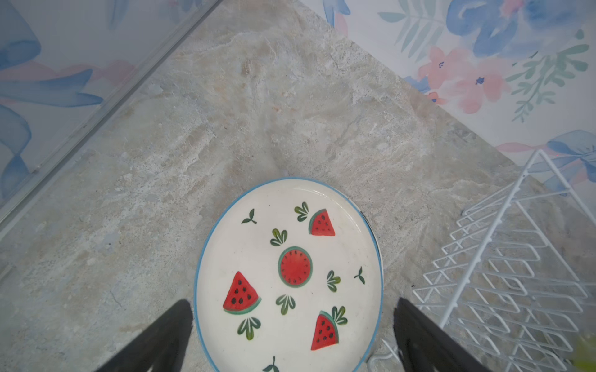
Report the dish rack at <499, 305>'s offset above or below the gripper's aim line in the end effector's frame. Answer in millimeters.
It's 215 millimeters down in the gripper's frame.
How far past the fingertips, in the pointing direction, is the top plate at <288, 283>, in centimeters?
About 10.1 centimeters, forward only.
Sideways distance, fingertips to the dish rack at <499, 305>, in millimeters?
That's 335 millimeters to the right.
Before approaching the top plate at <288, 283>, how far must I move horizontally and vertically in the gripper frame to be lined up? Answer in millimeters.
The gripper should go 3 millimeters to the left and 99 millimeters down.
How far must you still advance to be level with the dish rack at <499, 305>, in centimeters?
Something like 15.6 centimeters.
